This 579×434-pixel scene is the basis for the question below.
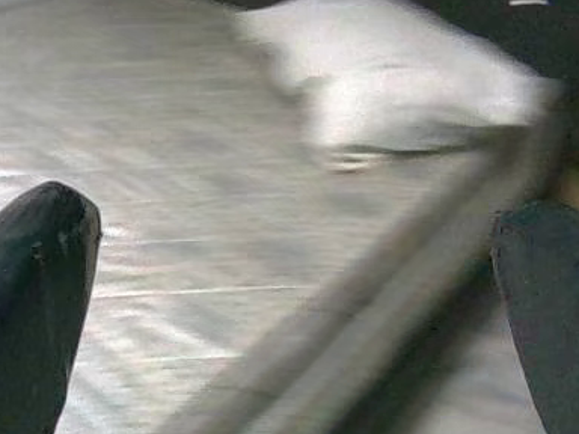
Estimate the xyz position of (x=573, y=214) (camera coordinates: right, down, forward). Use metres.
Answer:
(0.042, 0.000, 0.095)

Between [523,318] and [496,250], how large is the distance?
0.047 feet

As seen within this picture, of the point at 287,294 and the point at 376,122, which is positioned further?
the point at 376,122

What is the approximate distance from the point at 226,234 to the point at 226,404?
9.79 inches

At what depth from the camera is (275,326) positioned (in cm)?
66.4

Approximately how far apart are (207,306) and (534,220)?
60.2 cm

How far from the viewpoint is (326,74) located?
974mm

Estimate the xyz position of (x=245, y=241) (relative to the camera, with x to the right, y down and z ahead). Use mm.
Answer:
(-57, 31, 776)

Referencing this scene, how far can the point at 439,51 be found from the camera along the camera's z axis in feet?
3.169

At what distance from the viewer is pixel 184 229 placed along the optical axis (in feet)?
2.587

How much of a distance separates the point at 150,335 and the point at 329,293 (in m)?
0.209

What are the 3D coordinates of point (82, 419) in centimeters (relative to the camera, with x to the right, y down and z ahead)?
(-18.7, 18.2, 54.7)

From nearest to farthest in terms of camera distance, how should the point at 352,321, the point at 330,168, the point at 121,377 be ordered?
the point at 121,377 → the point at 352,321 → the point at 330,168

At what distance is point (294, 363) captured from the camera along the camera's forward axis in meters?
0.667

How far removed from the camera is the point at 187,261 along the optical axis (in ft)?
2.416

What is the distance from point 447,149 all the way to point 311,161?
21.7 centimetres

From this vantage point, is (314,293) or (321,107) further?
(321,107)

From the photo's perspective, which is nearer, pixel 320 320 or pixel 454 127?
pixel 320 320

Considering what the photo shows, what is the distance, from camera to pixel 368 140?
3.045ft

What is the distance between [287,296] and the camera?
70.0cm

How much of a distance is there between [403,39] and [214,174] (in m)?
0.378

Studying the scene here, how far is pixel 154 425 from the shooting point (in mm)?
549

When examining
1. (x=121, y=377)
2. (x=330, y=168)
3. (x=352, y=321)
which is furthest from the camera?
(x=330, y=168)
